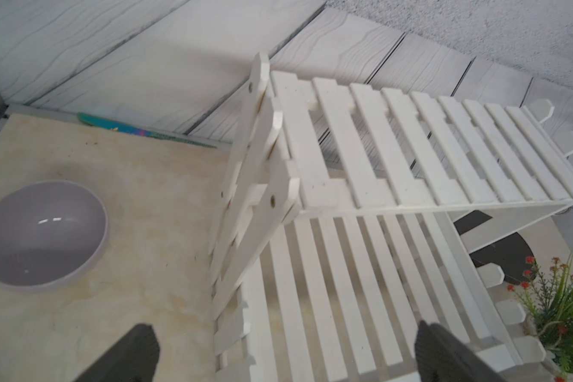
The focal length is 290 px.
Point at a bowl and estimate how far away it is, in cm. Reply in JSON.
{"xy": [40, 235], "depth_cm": 33.3}
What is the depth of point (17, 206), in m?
0.311
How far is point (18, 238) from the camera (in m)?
0.318
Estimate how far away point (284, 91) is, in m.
0.191
